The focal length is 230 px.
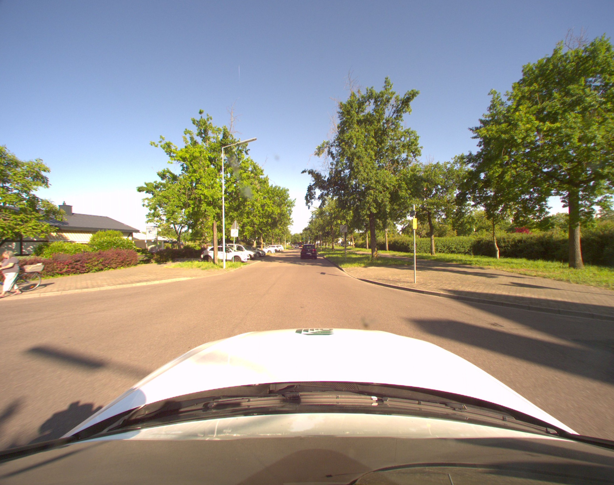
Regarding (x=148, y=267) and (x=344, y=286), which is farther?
(x=148, y=267)

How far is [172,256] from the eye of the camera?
845 inches

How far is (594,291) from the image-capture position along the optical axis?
6924mm

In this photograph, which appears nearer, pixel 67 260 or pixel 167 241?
pixel 67 260

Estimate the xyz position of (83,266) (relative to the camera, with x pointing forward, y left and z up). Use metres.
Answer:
(12.92, 12.78, -1.42)

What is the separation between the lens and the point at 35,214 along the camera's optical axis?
46.1 ft

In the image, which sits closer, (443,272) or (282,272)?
(443,272)

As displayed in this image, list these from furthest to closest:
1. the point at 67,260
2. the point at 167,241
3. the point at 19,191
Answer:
the point at 167,241 > the point at 19,191 > the point at 67,260

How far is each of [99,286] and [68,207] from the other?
19505mm

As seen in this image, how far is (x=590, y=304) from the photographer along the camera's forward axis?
5.69 metres

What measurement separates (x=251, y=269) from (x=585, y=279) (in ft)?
51.8

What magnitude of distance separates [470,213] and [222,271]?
18199 millimetres

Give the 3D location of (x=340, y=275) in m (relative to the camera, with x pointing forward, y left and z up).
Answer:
(12.05, -1.51, -1.77)

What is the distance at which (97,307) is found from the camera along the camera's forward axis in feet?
20.7

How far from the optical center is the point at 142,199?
27441 millimetres

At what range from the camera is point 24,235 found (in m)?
15.1

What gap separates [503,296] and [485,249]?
23.7 m

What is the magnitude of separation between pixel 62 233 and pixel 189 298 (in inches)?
809

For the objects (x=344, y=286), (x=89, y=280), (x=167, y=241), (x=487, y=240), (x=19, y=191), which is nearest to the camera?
(x=344, y=286)

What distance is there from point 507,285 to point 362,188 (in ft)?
31.5

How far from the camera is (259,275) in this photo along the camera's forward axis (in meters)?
12.0

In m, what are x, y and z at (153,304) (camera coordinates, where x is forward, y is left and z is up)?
(6.44, 4.42, -1.75)

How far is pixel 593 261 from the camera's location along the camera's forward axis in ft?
49.0
